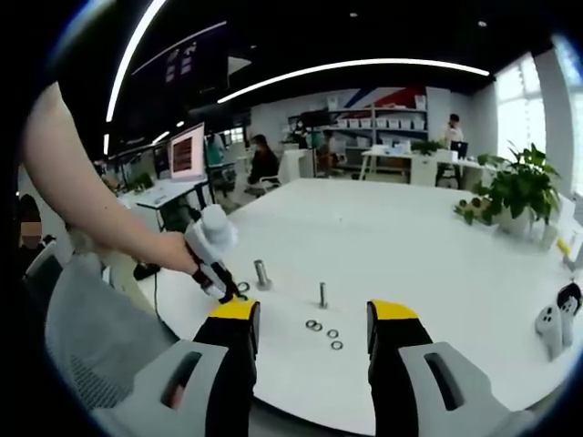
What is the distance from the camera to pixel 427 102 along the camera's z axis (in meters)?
3.654

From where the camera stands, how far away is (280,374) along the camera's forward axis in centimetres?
20.8

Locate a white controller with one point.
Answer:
(557,324)

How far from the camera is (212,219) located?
25.0cm

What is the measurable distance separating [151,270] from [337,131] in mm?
5641

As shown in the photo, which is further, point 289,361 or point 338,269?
point 338,269

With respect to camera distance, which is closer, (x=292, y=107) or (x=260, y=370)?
(x=260, y=370)

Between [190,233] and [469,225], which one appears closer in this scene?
[190,233]

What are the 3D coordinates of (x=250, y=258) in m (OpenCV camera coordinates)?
(-0.149, 0.109, 0.501)

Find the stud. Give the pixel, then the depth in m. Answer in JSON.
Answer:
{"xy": [263, 272], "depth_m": 0.374}

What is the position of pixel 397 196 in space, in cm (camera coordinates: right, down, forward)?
(44.7, -10.7, 86.3)

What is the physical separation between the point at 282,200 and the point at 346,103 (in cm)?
526.0

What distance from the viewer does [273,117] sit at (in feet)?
18.915

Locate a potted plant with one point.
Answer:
[519,191]

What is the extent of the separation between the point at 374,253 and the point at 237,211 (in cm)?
63.1

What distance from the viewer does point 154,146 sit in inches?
148.36

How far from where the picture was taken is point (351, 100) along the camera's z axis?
4755 millimetres

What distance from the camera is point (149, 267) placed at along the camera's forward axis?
433mm

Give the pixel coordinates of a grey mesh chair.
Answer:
(99, 337)

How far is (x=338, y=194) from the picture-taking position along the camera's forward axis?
94.4 cm

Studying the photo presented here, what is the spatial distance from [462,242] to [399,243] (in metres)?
0.221
